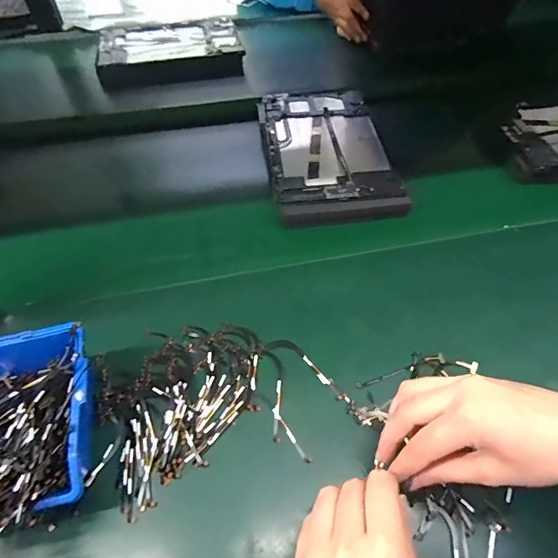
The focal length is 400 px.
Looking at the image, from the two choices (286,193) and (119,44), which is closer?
(286,193)

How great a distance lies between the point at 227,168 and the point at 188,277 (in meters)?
0.259

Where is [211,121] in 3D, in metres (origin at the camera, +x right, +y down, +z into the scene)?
(-0.103, -0.243, 0.623)

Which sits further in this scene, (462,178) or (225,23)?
(225,23)

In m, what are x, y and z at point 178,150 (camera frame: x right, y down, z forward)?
(-0.153, -0.197, 0.622)

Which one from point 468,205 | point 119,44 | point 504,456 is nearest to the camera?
point 504,456

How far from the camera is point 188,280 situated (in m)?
0.436

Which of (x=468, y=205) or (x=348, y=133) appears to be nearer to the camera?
(x=468, y=205)

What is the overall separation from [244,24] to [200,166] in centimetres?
38.2

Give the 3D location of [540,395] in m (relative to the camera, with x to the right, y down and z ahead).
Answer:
(0.163, 0.073, 0.245)

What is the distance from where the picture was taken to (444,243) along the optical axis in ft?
1.498

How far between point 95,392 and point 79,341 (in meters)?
0.063

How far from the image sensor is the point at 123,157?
0.605m

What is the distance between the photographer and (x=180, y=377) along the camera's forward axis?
1.164ft

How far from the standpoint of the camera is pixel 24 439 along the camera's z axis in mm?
274

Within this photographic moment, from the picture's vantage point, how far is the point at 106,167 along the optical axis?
1.955 feet

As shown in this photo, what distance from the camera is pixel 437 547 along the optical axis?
0.900ft

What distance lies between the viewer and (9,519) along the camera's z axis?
243 millimetres

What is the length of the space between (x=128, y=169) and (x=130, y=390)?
1.233 feet

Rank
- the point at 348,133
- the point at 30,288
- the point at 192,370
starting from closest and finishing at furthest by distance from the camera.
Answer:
the point at 192,370, the point at 30,288, the point at 348,133

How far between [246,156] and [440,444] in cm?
51.2

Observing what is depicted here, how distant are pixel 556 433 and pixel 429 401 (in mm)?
69

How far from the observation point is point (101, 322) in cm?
39.3
